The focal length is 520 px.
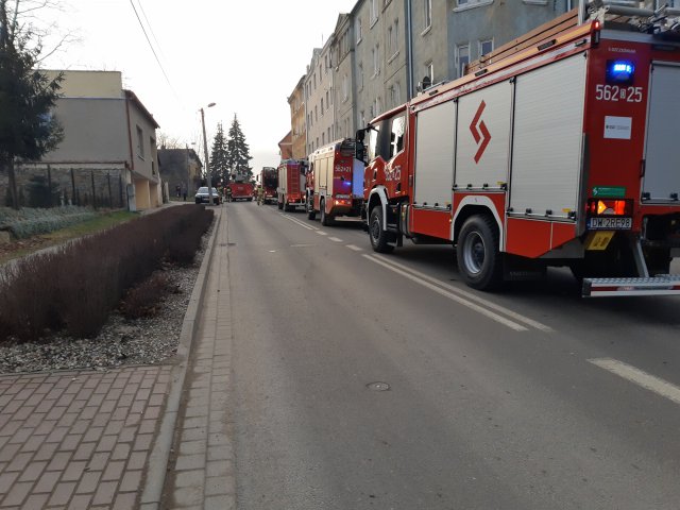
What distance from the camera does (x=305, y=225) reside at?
71.5 feet

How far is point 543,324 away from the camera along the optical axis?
6.09 meters

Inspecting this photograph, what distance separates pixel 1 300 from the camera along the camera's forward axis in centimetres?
512

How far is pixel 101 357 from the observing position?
4746mm

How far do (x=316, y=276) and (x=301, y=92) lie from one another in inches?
2289

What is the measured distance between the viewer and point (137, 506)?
8.69ft

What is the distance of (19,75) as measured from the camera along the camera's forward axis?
1681cm

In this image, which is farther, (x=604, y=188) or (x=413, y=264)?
(x=413, y=264)

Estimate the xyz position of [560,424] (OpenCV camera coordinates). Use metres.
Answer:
(1.53, 1.18, 3.62)

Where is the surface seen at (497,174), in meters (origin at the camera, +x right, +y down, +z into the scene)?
(2.20, -1.12, 7.27)

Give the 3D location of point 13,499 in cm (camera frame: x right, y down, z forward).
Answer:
(-166, 125, 265)

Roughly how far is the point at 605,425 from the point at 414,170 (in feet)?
23.1

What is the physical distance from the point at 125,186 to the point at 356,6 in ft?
64.0

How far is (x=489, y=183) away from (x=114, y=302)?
17.0 feet

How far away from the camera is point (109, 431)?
3.38 meters

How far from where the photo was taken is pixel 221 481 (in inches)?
117

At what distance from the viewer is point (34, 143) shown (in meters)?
17.3

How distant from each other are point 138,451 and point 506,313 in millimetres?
4778

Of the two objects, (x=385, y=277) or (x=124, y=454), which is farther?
(x=385, y=277)

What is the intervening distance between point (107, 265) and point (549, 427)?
16.3 ft

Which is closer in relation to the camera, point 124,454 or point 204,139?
point 124,454

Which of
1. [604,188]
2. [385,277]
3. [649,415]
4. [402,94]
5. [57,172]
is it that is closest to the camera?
[649,415]

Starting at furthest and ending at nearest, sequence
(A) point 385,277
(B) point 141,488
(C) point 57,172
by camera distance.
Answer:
(C) point 57,172 → (A) point 385,277 → (B) point 141,488
